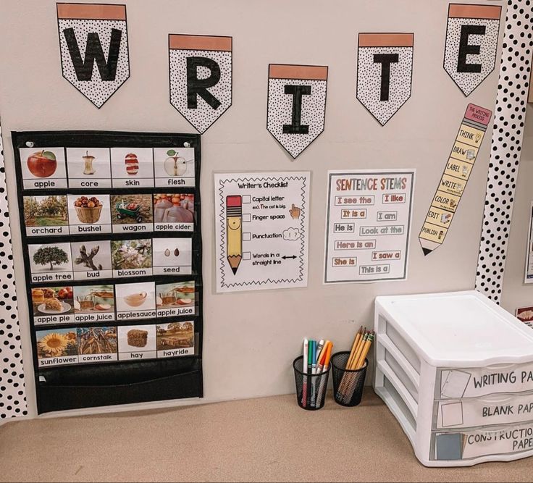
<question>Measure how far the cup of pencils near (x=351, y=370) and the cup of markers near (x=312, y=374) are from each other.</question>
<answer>It comes to 0.09 m.</answer>
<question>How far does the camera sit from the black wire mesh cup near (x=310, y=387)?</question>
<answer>I'd estimate 1.93 m.</answer>
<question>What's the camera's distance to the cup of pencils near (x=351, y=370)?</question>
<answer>Roughly 1.94 m.</answer>
